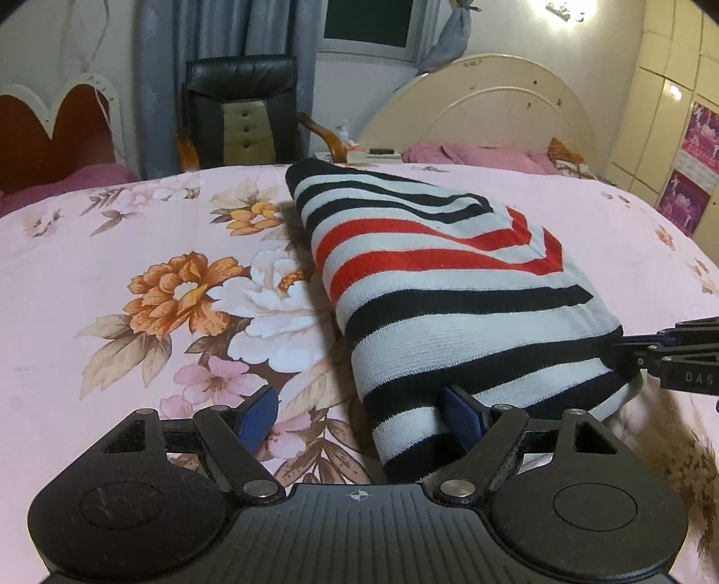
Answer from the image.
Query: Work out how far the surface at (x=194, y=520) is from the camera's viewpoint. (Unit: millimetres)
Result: 48
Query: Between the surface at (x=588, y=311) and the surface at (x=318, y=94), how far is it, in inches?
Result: 59
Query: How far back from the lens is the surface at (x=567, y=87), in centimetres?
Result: 149
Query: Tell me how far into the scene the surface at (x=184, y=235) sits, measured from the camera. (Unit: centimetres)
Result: 27
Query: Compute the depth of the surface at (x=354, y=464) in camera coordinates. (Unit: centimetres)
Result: 15
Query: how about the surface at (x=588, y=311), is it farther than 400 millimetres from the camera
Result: no
